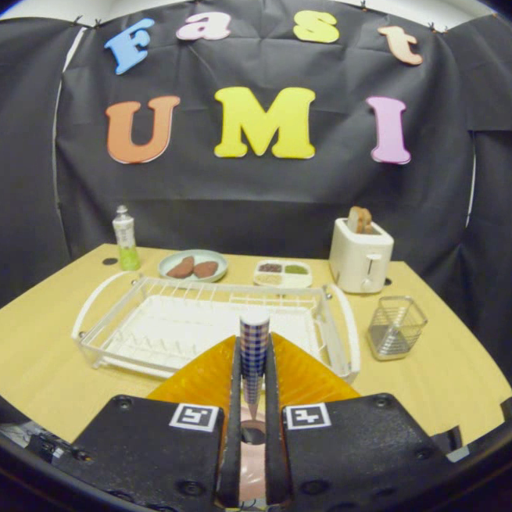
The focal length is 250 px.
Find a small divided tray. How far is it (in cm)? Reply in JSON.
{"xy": [282, 273], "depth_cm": 69.1}
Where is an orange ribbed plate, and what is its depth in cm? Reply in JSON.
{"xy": [306, 379], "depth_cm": 8.5}
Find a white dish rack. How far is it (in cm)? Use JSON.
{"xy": [209, 324], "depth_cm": 44.9}
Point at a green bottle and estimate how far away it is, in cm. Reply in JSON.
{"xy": [126, 238], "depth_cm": 63.2}
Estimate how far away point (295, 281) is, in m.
0.64
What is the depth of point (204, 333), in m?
0.42
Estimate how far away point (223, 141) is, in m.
0.82
